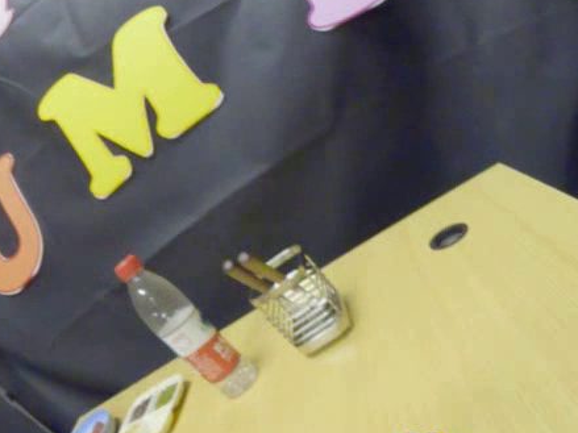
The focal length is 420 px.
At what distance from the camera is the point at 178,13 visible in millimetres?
746

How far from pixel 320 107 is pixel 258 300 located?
46.3 centimetres

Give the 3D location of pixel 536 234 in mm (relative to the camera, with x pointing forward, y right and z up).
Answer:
(413, 272, -21)

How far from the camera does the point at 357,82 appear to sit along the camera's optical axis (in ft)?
2.469

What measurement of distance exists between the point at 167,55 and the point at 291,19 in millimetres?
255

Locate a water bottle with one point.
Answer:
[187, 331]

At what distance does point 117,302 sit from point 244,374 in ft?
1.658

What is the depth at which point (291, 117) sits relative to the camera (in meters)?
0.780

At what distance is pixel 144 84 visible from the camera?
79.0cm

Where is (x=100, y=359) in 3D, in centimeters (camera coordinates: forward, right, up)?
(92.2, -50.4, -37.1)

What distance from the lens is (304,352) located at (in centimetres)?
48.9

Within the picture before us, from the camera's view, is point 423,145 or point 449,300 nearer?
point 449,300

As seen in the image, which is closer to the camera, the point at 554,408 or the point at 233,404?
the point at 554,408

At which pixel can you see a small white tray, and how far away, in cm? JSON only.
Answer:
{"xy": [152, 415], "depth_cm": 58.4}

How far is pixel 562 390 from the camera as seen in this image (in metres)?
0.216

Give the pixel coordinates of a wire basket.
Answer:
(302, 303)

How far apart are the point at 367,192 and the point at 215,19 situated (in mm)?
512

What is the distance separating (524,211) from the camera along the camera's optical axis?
48.1cm

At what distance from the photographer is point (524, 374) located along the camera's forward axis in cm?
25.4

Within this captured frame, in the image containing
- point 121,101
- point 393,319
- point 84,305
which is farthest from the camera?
point 84,305
